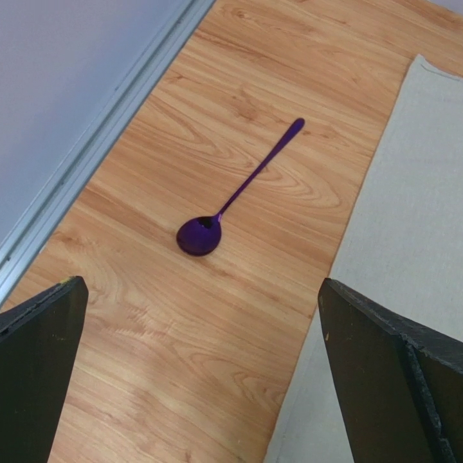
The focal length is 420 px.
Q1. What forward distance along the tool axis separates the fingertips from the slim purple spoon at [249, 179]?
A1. 250 mm.

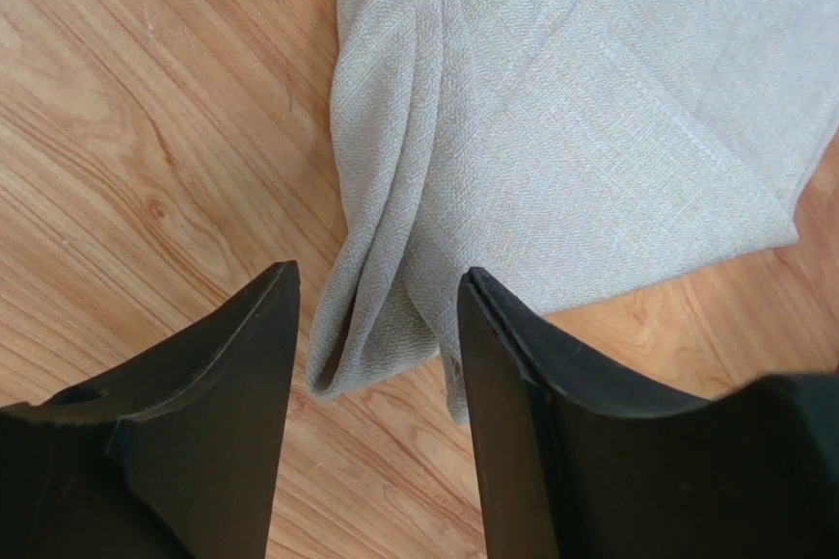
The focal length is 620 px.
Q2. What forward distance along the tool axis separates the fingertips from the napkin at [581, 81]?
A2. 96 mm.

